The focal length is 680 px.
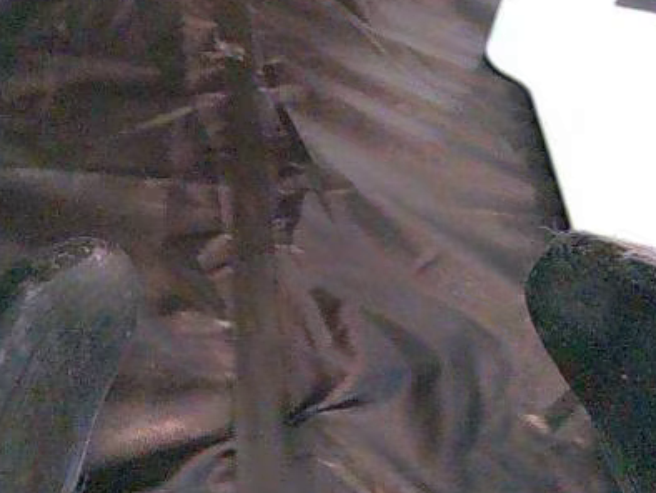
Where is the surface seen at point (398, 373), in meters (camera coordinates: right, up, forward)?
(0.020, -0.036, 0.196)

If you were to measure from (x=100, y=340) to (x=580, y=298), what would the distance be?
0.064 meters

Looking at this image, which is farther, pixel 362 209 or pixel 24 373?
pixel 362 209

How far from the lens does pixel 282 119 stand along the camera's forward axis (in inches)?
10.56

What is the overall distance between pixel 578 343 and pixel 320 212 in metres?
0.148

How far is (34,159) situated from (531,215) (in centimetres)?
17.9

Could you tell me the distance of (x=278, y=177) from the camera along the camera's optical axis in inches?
9.60

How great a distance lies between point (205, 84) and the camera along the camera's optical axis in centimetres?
27.4

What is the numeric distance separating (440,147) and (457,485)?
143 mm

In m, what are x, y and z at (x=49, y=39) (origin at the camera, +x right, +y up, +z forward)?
(-0.118, 0.088, 0.281)

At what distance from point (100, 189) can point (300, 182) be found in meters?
0.069

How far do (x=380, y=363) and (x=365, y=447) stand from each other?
0.027 meters

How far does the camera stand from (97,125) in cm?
24.7

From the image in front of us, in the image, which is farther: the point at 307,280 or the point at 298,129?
the point at 298,129

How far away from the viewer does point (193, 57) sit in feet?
0.938

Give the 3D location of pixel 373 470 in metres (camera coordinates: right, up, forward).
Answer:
(0.012, -0.057, 0.175)

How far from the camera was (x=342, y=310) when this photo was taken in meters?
0.208

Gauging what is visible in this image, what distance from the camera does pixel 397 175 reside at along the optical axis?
260 millimetres

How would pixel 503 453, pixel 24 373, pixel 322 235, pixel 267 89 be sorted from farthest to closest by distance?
pixel 267 89 → pixel 322 235 → pixel 503 453 → pixel 24 373

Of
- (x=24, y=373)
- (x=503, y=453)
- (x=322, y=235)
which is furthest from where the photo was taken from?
(x=322, y=235)

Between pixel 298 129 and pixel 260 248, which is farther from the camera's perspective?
pixel 298 129

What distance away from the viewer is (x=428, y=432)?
185mm

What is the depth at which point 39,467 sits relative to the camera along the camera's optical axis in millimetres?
70
